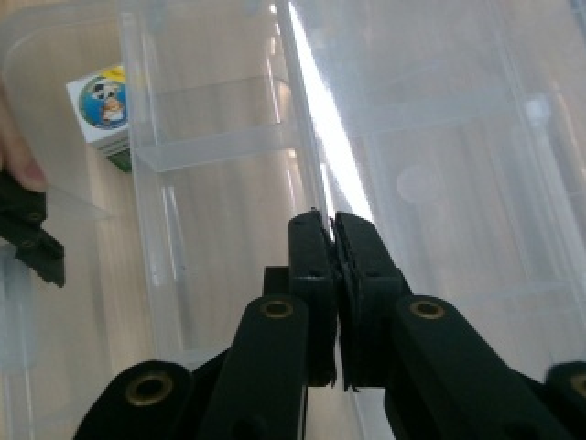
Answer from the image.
Of the two, pixel (281, 255) and the small printed cube located at (107, 110), which one is farther back?
pixel (281, 255)
Tell me if pixel (77, 202) is nearer to the camera than 60 centimetres. Answer yes or no.
yes
What's the depth of pixel (125, 301) in this frame in cm? A rough figure will do. Spell it out.
twenty-nine centimetres
Find the distance between pixel (273, 156) and the camera. Answer in cm. A rough figure will do. Spell it out.
thirty centimetres
is pixel (101, 385) more distant from the lens than pixel (26, 290)
Answer yes or no.
yes
Give the depth of pixel (125, 288) relative to the camera. Answer in cm. A rough figure will do. Spell it out.
twenty-nine centimetres
How far does the small printed cube located at (107, 110) sit from pixel (125, 288) in cm? A rough figure will do. Spell it out.
thirteen centimetres
